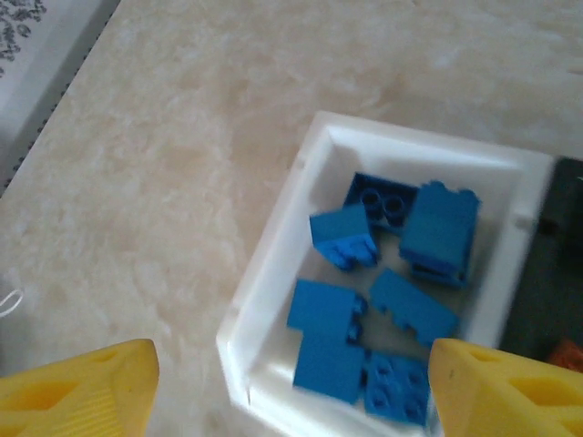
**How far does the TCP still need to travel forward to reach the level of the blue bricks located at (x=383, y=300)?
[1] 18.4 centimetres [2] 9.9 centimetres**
2

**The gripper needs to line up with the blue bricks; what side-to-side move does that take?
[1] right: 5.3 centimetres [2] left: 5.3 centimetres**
1

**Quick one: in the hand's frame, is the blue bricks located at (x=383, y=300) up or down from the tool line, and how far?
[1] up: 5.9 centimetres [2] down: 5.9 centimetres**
2

